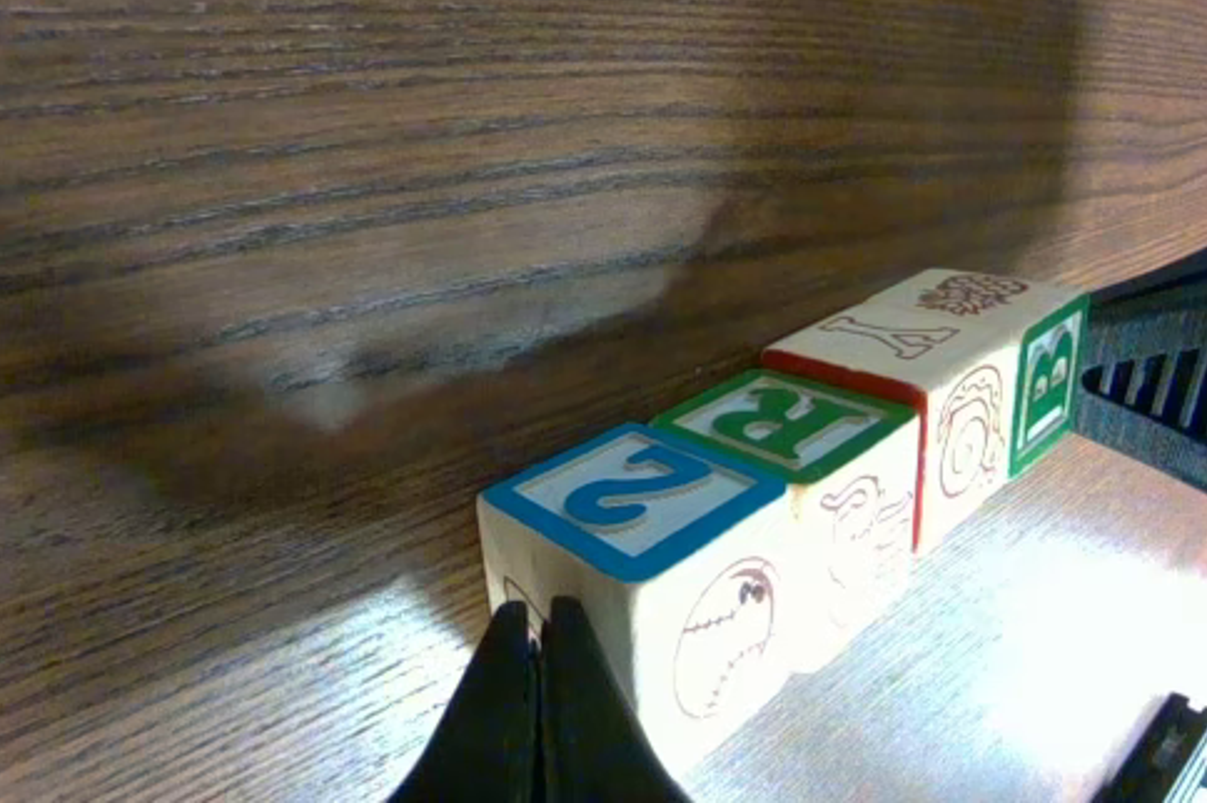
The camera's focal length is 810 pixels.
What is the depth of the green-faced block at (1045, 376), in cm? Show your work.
Physical size: about 2.9 cm
Edges: (1031, 463), (1057, 311)
Size in pixels = sqrt((1057 - 1031)^2 + (463 - 311)^2) = 154 px
Distance = focal length * physical size / size in pixels = 810 * 2.9 / 154 = 15.3 cm
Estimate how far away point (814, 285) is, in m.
0.147
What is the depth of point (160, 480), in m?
0.082
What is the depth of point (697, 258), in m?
0.125
